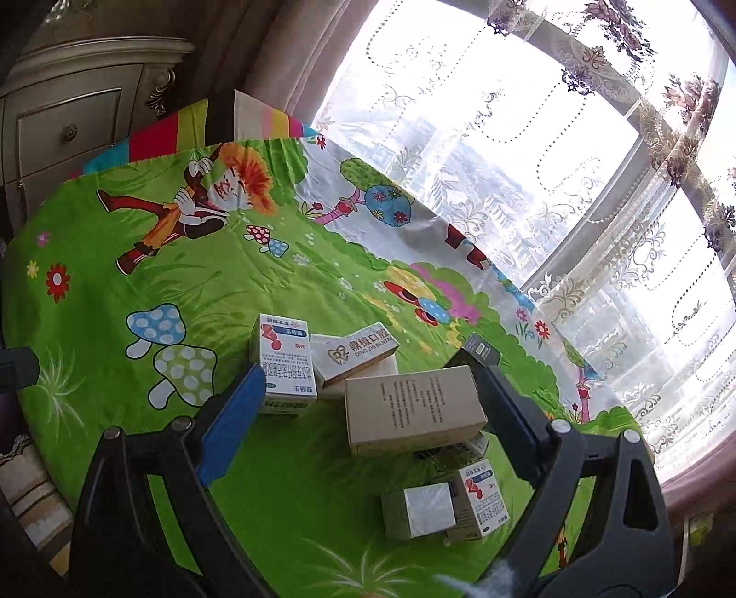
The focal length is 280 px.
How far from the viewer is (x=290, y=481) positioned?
0.158m

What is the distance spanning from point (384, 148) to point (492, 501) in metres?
0.600

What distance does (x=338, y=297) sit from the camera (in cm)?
32.4

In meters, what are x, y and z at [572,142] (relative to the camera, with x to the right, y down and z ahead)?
(0.367, -0.262, 0.375)

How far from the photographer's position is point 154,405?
0.459 ft

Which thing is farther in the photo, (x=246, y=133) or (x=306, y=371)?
(x=246, y=133)

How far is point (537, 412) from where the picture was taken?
0.074 meters

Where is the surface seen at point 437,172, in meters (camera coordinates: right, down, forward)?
(0.129, -0.226, 0.526)

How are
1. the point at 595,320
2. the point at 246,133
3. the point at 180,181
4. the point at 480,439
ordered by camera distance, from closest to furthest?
the point at 480,439, the point at 180,181, the point at 246,133, the point at 595,320

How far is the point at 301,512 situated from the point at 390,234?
0.443 m

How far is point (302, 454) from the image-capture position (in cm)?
17.9

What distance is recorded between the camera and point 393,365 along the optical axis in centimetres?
25.5

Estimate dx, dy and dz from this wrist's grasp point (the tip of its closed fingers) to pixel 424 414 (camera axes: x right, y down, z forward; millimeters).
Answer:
(34, 51, 47)

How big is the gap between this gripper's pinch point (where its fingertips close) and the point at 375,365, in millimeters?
120

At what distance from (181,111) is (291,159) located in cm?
21.5

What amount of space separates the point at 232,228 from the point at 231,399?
0.282 meters

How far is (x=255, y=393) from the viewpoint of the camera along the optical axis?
100 mm

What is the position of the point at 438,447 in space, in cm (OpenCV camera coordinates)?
(5.6, 13.7, 20.8)

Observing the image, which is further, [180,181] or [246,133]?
[246,133]

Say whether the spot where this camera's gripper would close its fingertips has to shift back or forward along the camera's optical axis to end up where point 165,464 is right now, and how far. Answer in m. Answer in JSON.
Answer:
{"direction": "back", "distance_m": 0.082}

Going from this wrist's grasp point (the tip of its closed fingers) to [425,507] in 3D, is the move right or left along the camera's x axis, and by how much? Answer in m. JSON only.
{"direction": "right", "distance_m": 0.036}

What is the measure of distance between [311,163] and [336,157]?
0.075 metres

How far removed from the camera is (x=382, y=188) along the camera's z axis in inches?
21.10

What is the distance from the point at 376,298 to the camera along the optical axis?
36.4 centimetres

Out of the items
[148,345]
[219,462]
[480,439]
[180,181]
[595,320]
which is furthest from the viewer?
[595,320]

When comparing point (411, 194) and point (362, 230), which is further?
point (411, 194)

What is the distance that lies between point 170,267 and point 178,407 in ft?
0.468
